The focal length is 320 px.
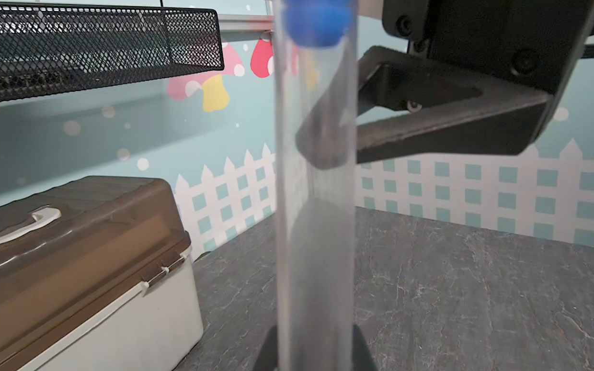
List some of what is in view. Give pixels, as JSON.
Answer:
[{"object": "test tube", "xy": [315, 184]}]

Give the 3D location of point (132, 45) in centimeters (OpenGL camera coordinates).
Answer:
(-21.6, 17.4, -42.4)

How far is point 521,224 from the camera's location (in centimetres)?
61.1

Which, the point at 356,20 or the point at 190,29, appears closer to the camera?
the point at 356,20

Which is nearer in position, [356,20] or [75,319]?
[356,20]

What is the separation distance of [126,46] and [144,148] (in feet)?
0.734

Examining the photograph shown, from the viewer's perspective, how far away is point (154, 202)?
37.8 centimetres

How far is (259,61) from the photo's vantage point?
0.795 meters

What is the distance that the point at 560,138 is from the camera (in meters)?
0.529

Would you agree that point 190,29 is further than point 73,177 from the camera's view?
No

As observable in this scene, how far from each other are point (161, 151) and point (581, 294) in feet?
2.313

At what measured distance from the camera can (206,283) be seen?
58.6 cm

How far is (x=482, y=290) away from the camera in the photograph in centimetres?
46.3

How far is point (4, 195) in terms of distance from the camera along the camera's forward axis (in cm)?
46.8

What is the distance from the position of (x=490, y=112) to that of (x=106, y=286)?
367 mm

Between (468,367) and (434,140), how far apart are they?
0.369m

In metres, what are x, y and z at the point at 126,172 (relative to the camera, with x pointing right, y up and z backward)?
(-0.302, 0.024, -0.589)

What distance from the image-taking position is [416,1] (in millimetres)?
111
